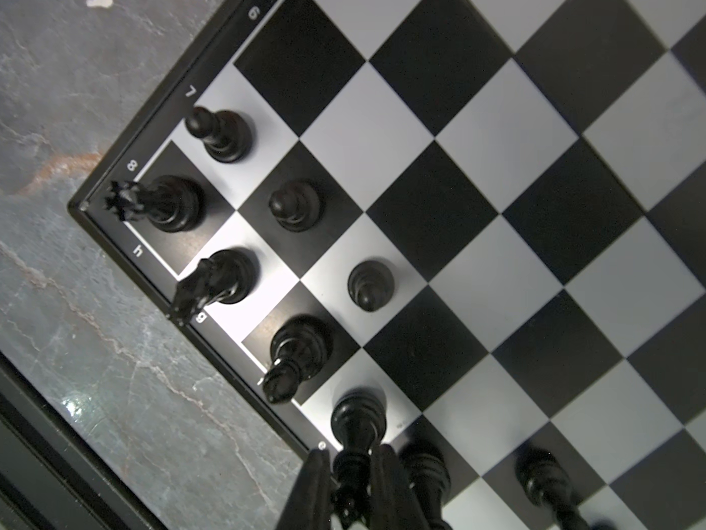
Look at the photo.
Would moving the black rook rightward in the camera view bring it horizontally closer to the black bishop?
yes
Facing the camera, which way do I nudge the black bishop so it gets nearer the black rook, my left or right?
right
